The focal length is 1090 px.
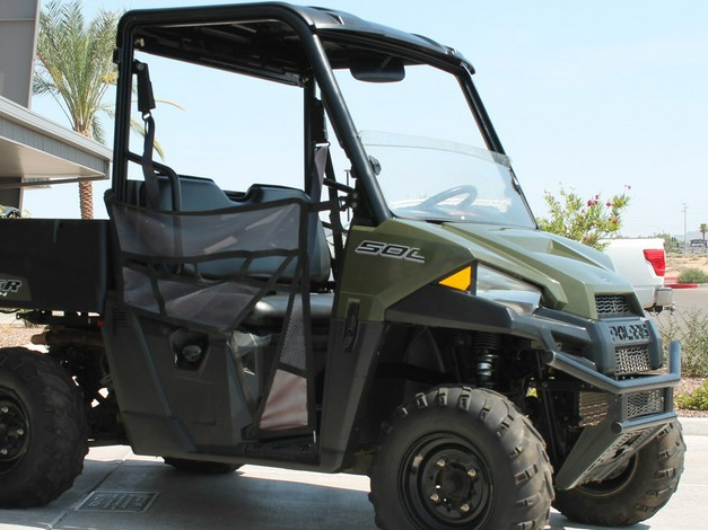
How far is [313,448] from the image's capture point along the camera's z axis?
492 cm

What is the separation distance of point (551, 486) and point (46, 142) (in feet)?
59.4

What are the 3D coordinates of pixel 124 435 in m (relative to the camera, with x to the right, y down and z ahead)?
(-1.25, 0.93, 5.83)

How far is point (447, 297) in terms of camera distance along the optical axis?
15.0 ft

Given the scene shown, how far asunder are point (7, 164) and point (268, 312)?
20.0 meters

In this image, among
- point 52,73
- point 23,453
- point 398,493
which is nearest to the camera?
point 398,493

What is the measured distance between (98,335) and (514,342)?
2263mm

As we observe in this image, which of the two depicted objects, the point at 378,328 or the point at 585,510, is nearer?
the point at 378,328

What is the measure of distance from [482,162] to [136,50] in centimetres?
188

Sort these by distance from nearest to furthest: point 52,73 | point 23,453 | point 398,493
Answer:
1. point 398,493
2. point 23,453
3. point 52,73

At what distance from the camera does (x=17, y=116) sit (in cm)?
1877

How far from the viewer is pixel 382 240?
186 inches

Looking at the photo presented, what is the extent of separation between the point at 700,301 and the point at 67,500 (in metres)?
29.3

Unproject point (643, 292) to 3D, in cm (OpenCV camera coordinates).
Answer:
(326, 32, 1245)

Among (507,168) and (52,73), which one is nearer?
(507,168)

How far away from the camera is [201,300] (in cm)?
519

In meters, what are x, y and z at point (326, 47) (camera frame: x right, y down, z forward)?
(-0.14, -1.10, 5.50)

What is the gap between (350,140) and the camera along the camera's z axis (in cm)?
485

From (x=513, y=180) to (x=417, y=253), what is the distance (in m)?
1.26

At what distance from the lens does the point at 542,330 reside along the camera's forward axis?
14.7 feet

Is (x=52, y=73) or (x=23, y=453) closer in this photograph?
(x=23, y=453)

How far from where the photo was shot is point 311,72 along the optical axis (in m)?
6.38

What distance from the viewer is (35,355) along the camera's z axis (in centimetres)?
562
